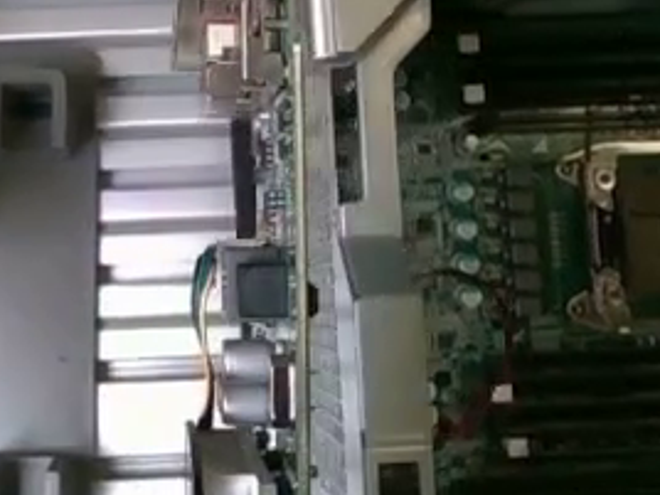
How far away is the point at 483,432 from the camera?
40.2cm

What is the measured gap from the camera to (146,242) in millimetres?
404

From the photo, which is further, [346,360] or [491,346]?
[491,346]

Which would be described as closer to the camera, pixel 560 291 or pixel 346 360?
pixel 346 360

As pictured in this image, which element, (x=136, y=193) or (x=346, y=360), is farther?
(x=136, y=193)

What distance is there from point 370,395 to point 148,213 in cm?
19.0

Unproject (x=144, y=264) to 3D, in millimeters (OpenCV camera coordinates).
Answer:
(-78, 7, 404)

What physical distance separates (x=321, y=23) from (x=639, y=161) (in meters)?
0.209

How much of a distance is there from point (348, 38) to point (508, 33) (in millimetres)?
177

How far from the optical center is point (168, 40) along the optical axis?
0.407 m

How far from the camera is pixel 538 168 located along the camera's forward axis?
412 millimetres

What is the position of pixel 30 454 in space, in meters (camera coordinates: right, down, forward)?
(-0.122, 0.085, 0.386)

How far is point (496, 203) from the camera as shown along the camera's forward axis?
16.04 inches

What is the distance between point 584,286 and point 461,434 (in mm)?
77

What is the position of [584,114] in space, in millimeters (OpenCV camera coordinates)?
(102, -55, 415)

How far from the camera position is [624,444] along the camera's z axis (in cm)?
41.0

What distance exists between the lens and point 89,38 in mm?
403

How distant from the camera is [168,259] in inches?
15.95

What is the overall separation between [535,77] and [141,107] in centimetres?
16.3

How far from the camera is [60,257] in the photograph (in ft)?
1.287

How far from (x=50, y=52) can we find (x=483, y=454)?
0.792 feet
